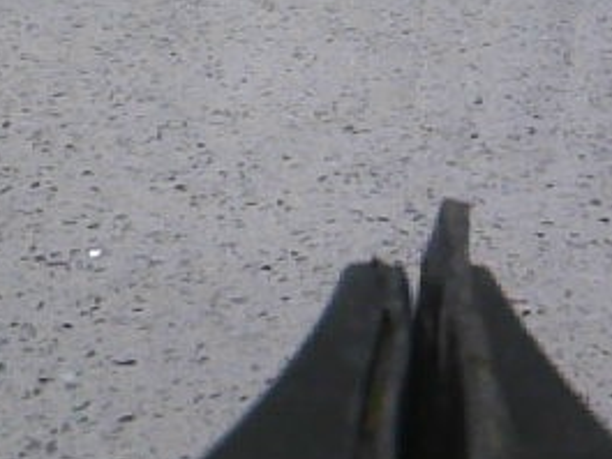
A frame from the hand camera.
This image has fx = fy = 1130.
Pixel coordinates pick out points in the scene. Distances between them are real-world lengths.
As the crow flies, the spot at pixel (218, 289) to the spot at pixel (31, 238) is 4.5 cm.
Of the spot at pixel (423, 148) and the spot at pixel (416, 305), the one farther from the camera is the spot at pixel (423, 148).
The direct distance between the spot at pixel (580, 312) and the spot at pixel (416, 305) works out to 12.4 cm.
